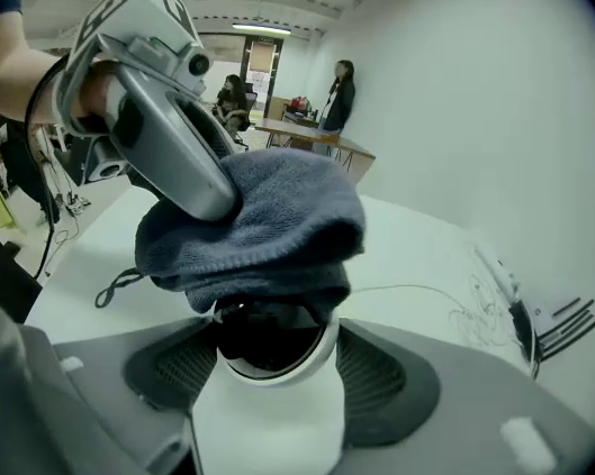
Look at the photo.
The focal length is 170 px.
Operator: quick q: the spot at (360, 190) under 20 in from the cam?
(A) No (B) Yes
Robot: (A) No
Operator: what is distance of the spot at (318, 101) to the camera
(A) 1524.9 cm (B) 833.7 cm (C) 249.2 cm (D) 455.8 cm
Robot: (C) 249.2 cm
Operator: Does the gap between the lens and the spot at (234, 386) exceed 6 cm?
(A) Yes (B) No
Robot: (A) Yes
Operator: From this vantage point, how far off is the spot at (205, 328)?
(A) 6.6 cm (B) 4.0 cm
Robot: (A) 6.6 cm
